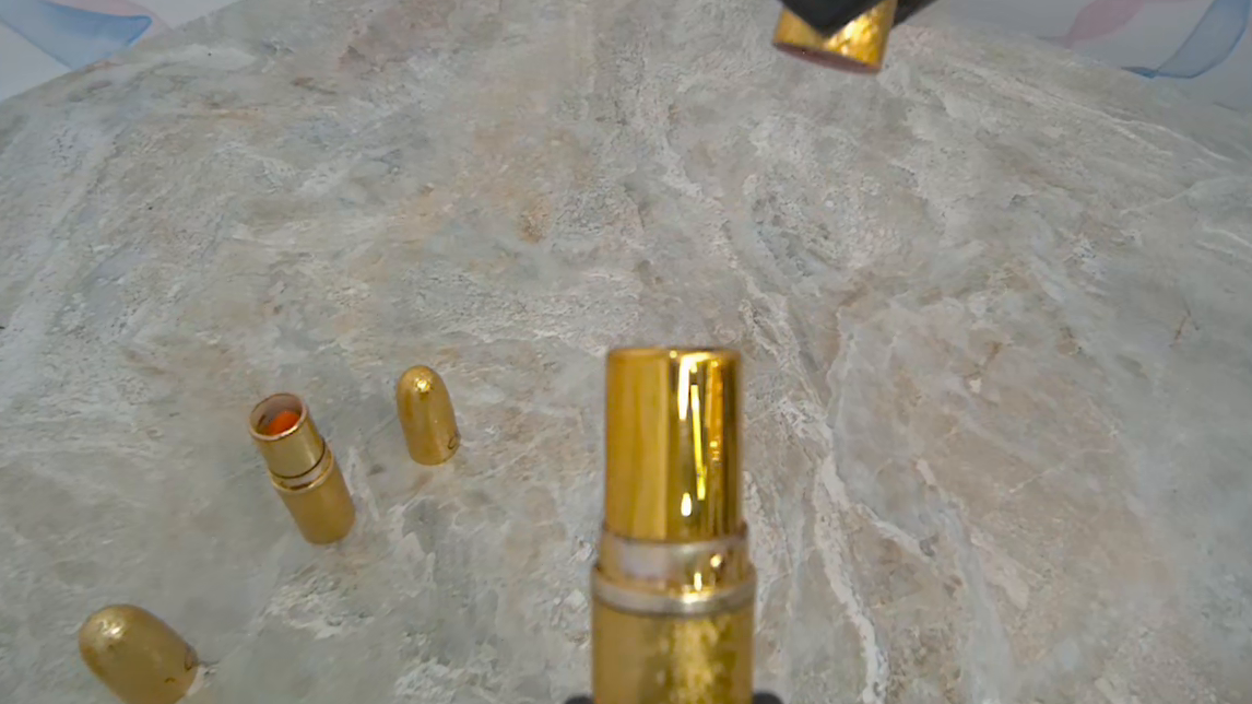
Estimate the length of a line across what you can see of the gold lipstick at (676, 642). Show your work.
Physical size ≈ 1.7 cm
Edges: (592, 642), (752, 642)
Size in pixels = 752 − 592 = 160 px
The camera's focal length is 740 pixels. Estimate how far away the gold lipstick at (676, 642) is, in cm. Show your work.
Distance from the camera = focal length × physical size ÷ size in pixels = 740 × 1.7 ÷ 160 = 7.9 cm
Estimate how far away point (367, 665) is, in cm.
23.2
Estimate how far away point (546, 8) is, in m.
0.511
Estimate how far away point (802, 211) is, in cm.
39.5
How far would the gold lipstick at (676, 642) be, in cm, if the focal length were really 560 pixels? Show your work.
Distance from the camera = focal length × physical size ÷ size in pixels = 560 × 1.7 ÷ 160 = 6.0 cm
